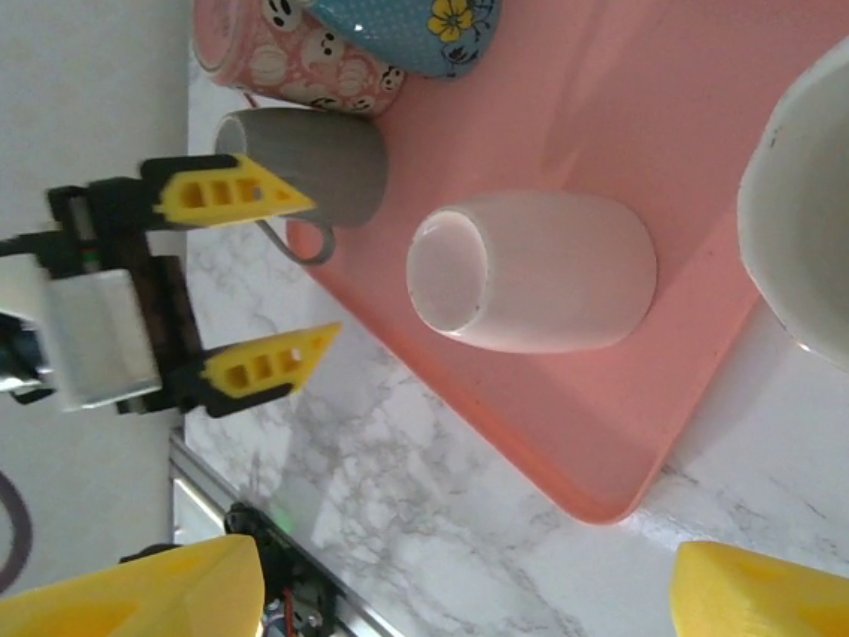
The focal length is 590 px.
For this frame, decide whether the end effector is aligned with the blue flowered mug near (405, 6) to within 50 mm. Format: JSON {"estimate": false}
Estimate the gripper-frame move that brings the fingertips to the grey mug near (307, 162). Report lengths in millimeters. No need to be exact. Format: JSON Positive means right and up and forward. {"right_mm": -108, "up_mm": 17, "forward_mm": 332}
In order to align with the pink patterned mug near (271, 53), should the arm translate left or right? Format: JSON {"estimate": "left"}
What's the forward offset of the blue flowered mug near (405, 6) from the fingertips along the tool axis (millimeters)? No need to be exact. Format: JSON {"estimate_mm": 286}
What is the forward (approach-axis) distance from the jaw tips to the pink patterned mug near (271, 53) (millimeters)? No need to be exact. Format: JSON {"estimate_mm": 312}
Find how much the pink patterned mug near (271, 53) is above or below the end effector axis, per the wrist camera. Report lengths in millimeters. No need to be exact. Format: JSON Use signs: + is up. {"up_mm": 82}
